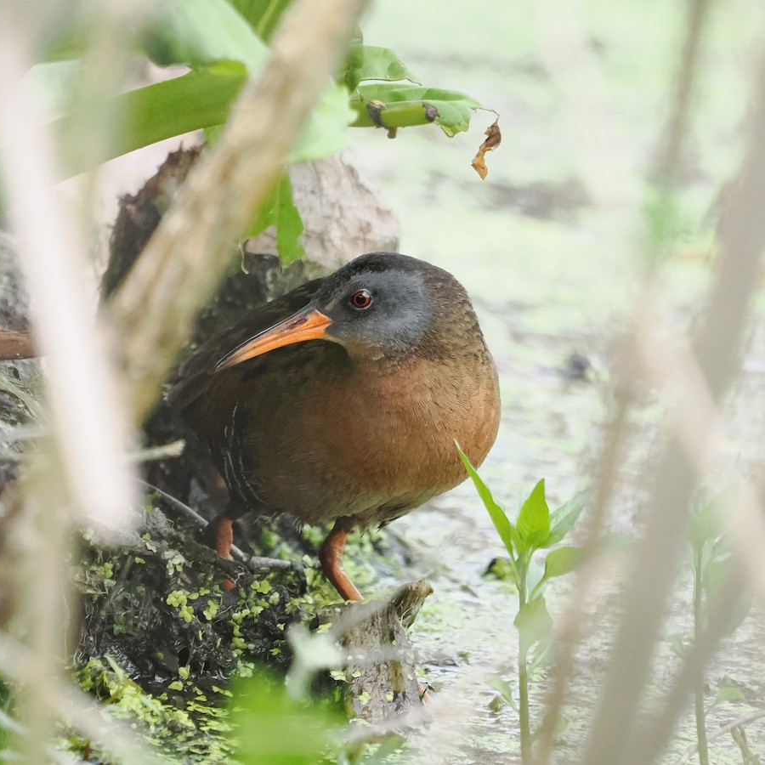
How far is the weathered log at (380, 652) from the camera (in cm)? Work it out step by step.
Endpoints: (372, 600), (372, 723)
True size ≈ 3.7 cm
Apparent size = 723 − 600 = 123 px
Focal length ≈ 18530 px
Distance from the camera = focal length × true size ÷ apparent size = 18530 × 3.7 ÷ 123 = 557.4 cm
